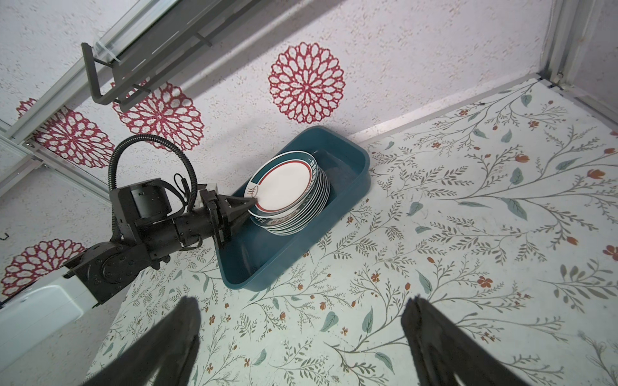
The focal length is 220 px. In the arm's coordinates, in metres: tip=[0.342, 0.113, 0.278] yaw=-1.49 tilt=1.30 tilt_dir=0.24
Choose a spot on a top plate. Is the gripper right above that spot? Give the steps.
Top plate: pixel (282, 182)
Where the gripper would land: (413, 377)
Offset right in the picture ≈ -0.169 m
Offset up in the picture ≈ 0.338 m
Picture right, in the arm's axes = (cos(yaw), sin(yaw)) = (cos(-1.49), sin(-1.49)) = (0.081, -0.997)
Picture up, in the arm's axes = (-sin(yaw), cos(yaw)) = (0.997, 0.081)
Move = offset right * picture right + offset up * picture up = -0.169 * (0.081, -0.997) + 0.338 * (0.997, 0.081) = (0.323, 0.196) m
Goal = tip + move = (0.342, 0.113) + (0.323, 0.196) = (0.665, 0.309) m
Distance to move = sqrt(0.323^2 + 0.196^2) = 0.378 m
Lined up (within 0.02 m)? 0.378 >= 0.02, so no
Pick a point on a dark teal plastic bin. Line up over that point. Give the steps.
Dark teal plastic bin: pixel (258, 255)
Where the gripper would land: (413, 377)
Offset right in the picture ≈ -0.257 m
Offset up in the picture ≈ 0.211 m
Picture right, in the arm's axes = (cos(yaw), sin(yaw)) = (cos(-1.49), sin(-1.49)) = (0.081, -0.997)
Picture up, in the arm's axes = (-sin(yaw), cos(yaw)) = (0.997, 0.081)
Move = offset right * picture right + offset up * picture up = -0.257 * (0.081, -0.997) + 0.211 * (0.997, 0.081) = (0.190, 0.273) m
Goal = tip + move = (0.342, 0.113) + (0.190, 0.273) = (0.532, 0.386) m
Distance to move = sqrt(0.190^2 + 0.273^2) = 0.333 m
Lined up already (within 0.02 m)? 0.333 >= 0.02, so no
